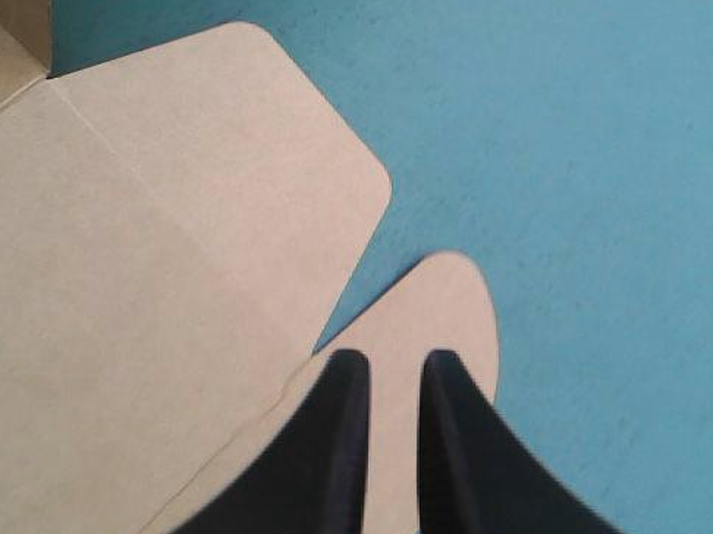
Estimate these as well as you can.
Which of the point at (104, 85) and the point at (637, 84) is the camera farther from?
the point at (637, 84)

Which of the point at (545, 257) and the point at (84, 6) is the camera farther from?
the point at (545, 257)

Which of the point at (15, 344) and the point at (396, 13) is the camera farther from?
the point at (396, 13)

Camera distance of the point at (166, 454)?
349 millimeters

